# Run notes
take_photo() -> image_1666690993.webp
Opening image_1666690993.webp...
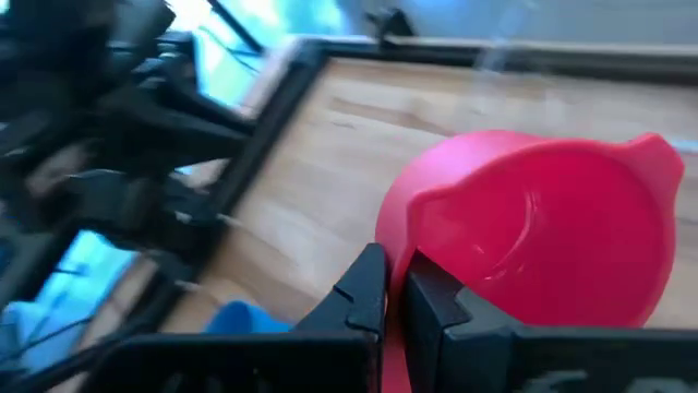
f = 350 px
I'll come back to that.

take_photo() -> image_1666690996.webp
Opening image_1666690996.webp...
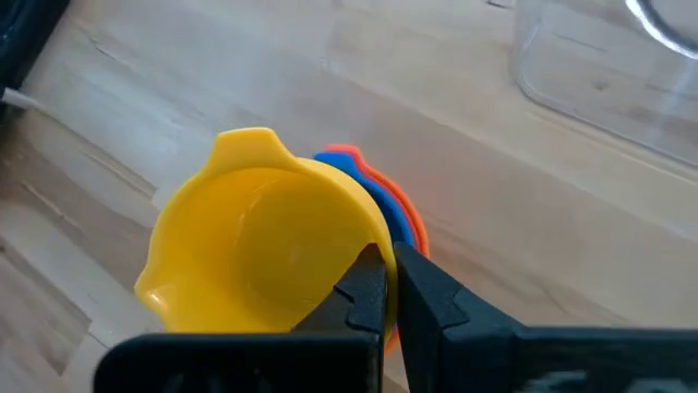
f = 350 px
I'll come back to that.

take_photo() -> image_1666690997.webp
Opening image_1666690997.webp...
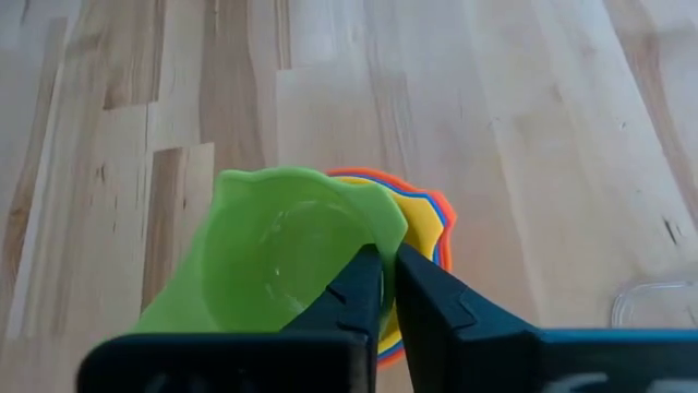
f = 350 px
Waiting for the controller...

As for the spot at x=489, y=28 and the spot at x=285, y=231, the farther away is the spot at x=489, y=28.
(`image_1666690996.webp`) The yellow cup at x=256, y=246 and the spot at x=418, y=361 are 8 centimetres apart.
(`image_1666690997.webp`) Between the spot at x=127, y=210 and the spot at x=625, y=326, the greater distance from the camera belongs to the spot at x=127, y=210.
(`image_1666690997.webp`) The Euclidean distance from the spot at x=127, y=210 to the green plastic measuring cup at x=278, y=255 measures 16 centimetres.
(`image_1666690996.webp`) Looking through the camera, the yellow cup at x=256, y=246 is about 13 centimetres away.
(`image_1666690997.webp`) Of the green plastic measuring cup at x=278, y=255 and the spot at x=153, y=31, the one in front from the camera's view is the green plastic measuring cup at x=278, y=255.
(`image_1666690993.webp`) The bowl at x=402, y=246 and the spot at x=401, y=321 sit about 2 centimetres from each other.
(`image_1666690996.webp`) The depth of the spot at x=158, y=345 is 3 centimetres.
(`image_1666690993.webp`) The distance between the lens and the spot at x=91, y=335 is 60 centimetres.
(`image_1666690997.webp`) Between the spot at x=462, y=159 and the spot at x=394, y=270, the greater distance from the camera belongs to the spot at x=462, y=159.
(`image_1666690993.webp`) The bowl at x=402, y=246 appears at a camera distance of 9 centimetres.
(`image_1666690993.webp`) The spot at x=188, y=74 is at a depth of 26 centimetres.
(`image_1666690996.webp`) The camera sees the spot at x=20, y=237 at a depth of 27 centimetres.
